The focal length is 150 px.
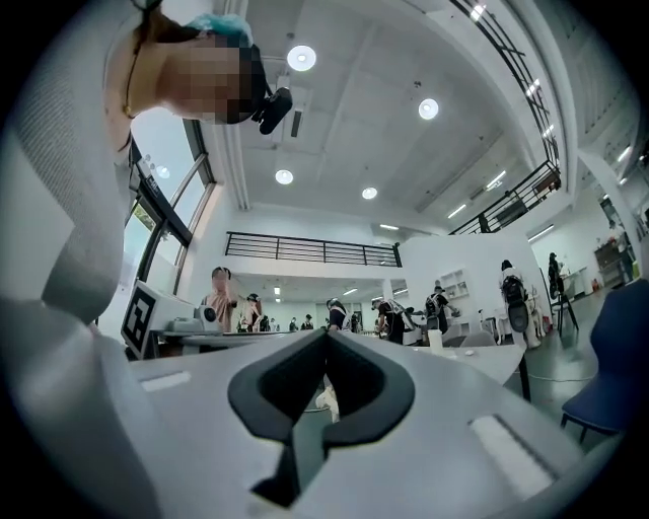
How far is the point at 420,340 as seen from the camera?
11.723 ft

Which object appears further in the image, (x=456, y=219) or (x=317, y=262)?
(x=456, y=219)

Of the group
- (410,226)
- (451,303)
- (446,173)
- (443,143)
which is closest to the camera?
(451,303)

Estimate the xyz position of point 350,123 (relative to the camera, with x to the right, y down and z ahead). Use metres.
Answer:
(0.644, -3.839, 3.632)

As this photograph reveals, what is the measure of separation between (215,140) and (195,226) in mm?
1991

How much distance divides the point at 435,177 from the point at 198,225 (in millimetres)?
8326

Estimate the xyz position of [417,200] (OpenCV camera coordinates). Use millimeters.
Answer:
(4301, -2649, 6585)

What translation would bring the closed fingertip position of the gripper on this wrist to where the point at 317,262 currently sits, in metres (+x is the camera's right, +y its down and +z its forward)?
(-0.309, 0.165, 4.598)

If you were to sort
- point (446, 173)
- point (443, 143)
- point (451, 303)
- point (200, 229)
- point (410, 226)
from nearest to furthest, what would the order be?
point (200, 229), point (451, 303), point (443, 143), point (446, 173), point (410, 226)

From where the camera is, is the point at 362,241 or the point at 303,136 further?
the point at 362,241

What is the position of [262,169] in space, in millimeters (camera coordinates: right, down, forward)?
(-2307, -2981, 4725)

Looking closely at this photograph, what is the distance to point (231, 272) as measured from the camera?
3.85m

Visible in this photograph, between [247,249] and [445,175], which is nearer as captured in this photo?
[247,249]

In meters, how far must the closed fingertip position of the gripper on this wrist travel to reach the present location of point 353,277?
4.81

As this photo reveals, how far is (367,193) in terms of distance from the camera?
4849 millimetres

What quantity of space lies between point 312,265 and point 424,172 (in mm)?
5700

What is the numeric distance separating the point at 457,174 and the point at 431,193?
1.47 meters

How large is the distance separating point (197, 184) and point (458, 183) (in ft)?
31.25

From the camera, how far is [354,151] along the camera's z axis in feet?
14.79

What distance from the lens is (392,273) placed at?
522.9 cm

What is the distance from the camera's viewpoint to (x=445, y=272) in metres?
3.65

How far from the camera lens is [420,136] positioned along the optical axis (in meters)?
3.83

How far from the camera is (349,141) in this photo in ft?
13.72

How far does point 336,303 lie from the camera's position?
92.37 inches

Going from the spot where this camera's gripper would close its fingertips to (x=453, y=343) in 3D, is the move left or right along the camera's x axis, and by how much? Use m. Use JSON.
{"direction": "right", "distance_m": 1.465}

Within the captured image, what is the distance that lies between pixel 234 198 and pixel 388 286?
5.88 m

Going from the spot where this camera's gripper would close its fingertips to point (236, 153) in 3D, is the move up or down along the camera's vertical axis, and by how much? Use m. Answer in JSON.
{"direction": "up", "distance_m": 2.542}
